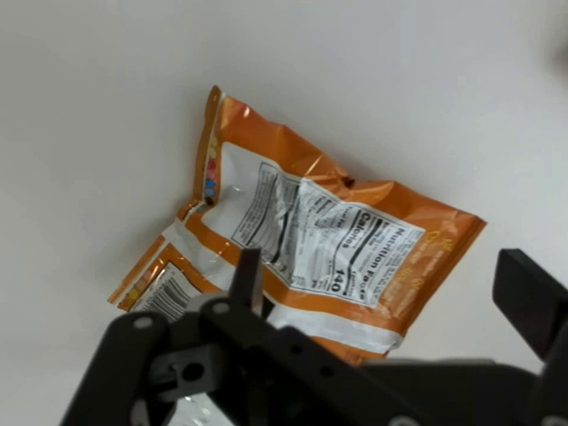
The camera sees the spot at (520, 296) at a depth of 139 mm.
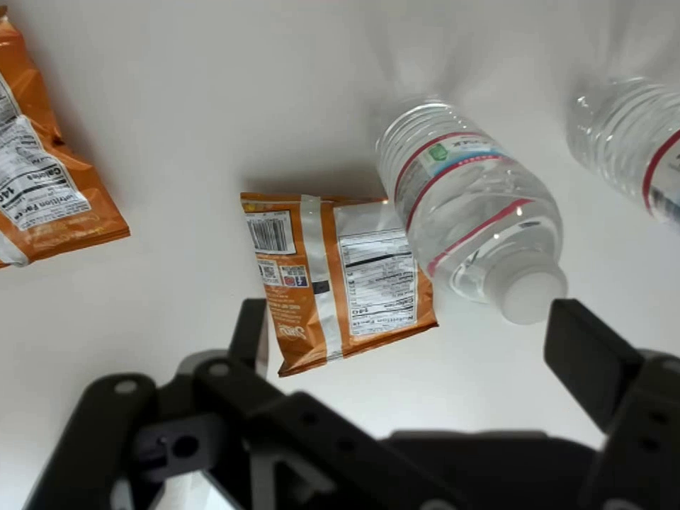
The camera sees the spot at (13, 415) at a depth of 465 mm.
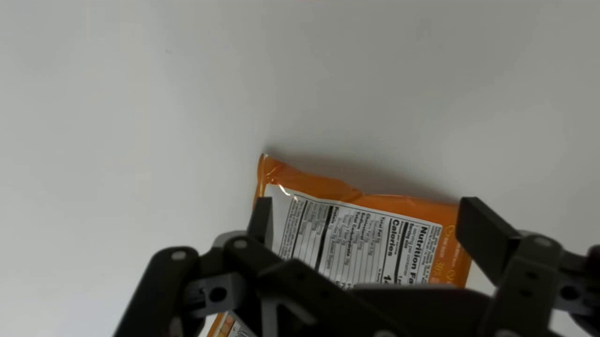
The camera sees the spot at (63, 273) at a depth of 255 mm.
